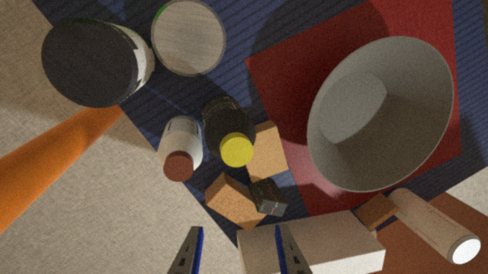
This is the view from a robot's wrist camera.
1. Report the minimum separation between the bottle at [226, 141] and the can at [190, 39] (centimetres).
approximately 3.5 cm
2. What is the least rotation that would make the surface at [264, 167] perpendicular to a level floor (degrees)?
approximately 90 degrees
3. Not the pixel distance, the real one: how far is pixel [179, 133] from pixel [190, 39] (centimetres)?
approximately 10.9 cm
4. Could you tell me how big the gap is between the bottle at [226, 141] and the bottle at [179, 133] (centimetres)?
approximately 0.8 cm
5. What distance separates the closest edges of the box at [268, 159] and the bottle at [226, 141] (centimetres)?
approximately 0.7 cm
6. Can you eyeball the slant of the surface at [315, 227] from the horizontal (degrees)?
approximately 90 degrees
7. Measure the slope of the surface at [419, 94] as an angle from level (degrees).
approximately 55 degrees
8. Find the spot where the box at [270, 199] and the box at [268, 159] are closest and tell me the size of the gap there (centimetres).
approximately 0.6 cm
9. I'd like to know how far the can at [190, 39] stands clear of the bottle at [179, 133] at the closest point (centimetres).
approximately 5.7 cm
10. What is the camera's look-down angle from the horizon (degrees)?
approximately 67 degrees
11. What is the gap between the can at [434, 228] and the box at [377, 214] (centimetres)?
approximately 1.0 cm
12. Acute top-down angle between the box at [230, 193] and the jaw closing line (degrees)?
approximately 43 degrees
